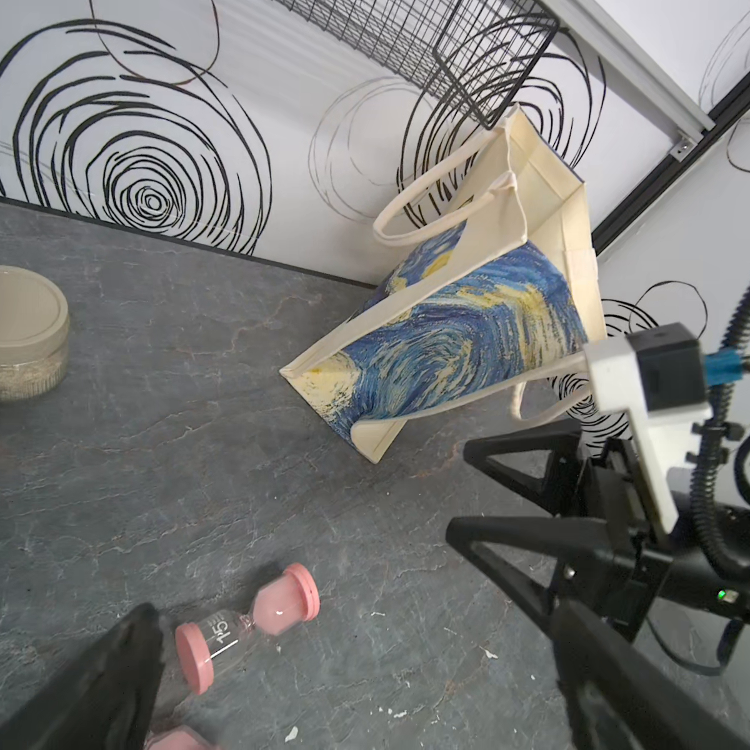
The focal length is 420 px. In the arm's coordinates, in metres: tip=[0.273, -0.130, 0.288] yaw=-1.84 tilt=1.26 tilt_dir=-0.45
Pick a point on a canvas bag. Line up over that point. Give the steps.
Canvas bag: pixel (461, 324)
Spot straight below the gripper: (150, 729)
Offset right in the picture ≈ 0.174 m
Offset up in the picture ≈ 0.290 m
Picture right, in the arm's axes = (cos(yaw), sin(yaw)) = (cos(-1.84), sin(-1.84)) = (-0.266, -0.964)
Picture up, in the arm's axes = (-sin(yaw), cos(yaw)) = (0.964, -0.266)
Move = offset right × picture right + offset up × picture up = 0.174 × (-0.266, -0.964) + 0.290 × (0.964, -0.266) = (0.233, -0.245) m
New position = tip + move = (0.273, -0.130) + (0.233, -0.245) = (0.506, -0.375) m
Length of the move = √(0.233² + (-0.245)²) = 0.338 m
Lined up before the move (within 0.02 m)? 0.338 ≥ 0.02, so no
